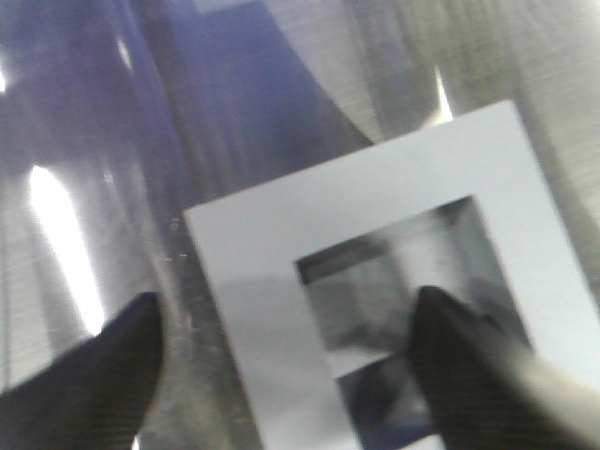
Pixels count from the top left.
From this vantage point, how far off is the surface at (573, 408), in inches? 2.7
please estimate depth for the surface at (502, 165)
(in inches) 5.0
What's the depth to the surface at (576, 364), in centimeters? 12.4
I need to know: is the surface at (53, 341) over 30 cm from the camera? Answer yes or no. No.
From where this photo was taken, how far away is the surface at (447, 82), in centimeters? 19.9
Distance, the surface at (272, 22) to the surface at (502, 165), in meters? 0.123
